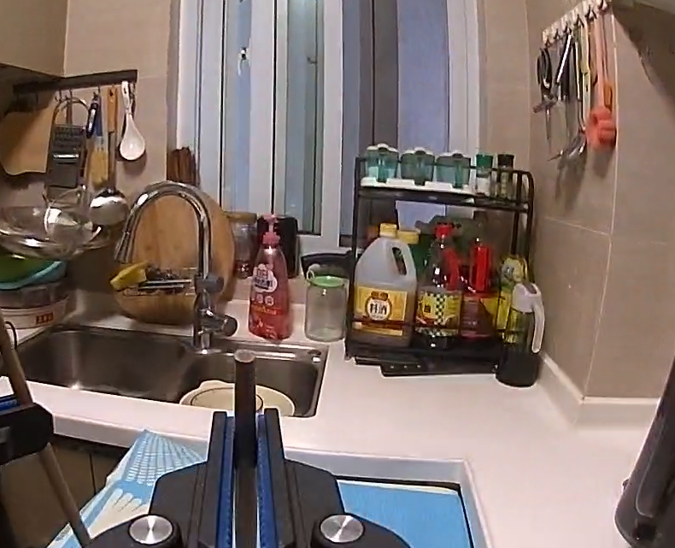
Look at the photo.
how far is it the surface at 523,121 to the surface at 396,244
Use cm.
45.8 cm
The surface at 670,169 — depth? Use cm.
73.2 cm
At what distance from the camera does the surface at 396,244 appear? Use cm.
111.1 cm
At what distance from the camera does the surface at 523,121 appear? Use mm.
1187 mm
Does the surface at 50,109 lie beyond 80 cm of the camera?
Yes
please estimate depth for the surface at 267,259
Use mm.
1184 mm
